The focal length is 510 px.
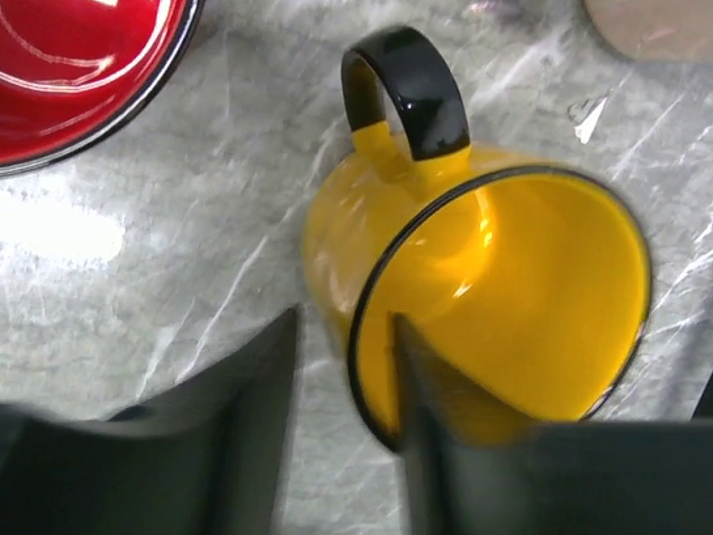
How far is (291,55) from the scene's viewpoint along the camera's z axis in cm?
17.2

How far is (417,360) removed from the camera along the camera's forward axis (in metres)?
0.103

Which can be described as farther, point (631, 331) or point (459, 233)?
point (459, 233)

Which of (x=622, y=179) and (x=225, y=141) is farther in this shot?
(x=622, y=179)

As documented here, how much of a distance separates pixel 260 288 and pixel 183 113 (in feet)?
0.228

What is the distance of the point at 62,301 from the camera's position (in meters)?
0.181

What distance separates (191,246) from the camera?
0.186 meters

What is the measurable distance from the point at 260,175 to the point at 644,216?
0.588 ft

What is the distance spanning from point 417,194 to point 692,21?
0.118 meters

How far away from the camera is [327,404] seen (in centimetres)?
22.7

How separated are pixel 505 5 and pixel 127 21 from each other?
130 millimetres

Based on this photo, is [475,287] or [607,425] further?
[475,287]

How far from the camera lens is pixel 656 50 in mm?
188

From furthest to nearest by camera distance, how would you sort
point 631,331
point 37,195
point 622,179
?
point 622,179 → point 37,195 → point 631,331

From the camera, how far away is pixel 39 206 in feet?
0.551

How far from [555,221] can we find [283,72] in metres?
0.102

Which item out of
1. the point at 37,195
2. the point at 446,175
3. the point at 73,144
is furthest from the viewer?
the point at 37,195

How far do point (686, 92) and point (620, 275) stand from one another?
132 mm

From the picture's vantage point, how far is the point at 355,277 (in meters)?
0.120

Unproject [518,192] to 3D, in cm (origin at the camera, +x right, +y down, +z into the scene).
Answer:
(5.1, -2.4, 16.0)

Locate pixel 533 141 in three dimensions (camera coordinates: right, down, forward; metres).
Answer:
(0.073, -0.052, 0.209)

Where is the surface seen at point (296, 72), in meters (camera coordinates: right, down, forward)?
(-0.021, -0.067, 0.175)

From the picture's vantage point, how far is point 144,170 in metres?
0.173
